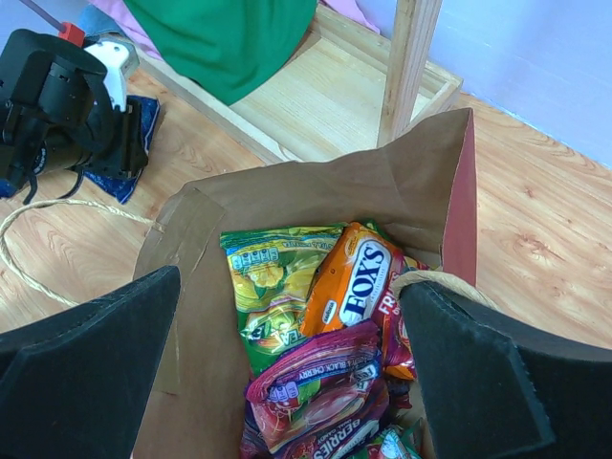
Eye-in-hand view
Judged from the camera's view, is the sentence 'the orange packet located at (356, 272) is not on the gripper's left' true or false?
true
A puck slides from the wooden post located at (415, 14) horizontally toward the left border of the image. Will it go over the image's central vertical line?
yes
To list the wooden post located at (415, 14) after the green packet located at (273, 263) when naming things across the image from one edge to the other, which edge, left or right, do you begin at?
left
